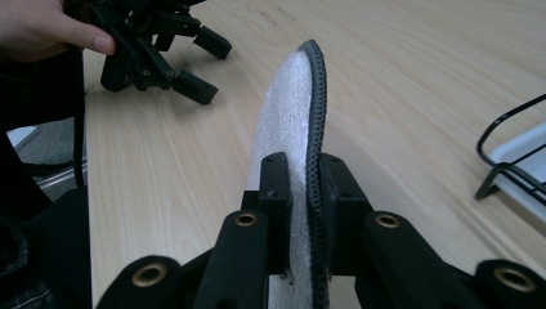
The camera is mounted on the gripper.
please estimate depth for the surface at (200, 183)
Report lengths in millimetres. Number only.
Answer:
235
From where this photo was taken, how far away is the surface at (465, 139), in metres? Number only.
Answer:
0.219
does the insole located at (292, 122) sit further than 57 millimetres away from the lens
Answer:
Yes.
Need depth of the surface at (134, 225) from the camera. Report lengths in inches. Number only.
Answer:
8.6
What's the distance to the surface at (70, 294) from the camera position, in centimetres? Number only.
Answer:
25.7
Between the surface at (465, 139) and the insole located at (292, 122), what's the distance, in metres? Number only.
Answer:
0.176
